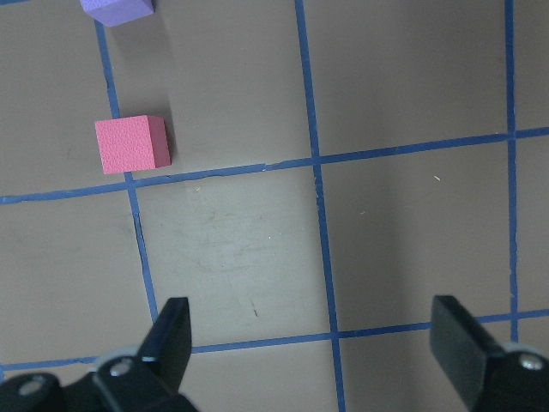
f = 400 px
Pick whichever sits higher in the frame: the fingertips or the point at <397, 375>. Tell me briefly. The fingertips are higher in the frame.
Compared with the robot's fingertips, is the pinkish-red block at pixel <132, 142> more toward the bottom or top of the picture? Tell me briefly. The pinkish-red block at pixel <132, 142> is nearer the top of the picture than the robot's fingertips.
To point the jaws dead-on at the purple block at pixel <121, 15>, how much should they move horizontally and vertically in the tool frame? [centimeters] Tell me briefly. Go 20.0cm to the left and 18.8cm up.
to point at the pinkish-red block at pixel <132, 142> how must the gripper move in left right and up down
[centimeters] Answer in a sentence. Move 18.3cm to the left and 4.8cm up to align with the pinkish-red block at pixel <132, 142>.
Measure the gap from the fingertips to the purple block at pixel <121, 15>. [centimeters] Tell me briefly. About 43.3cm.
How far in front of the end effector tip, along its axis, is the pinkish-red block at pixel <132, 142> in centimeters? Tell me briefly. The pinkish-red block at pixel <132, 142> is 29.5cm ahead.
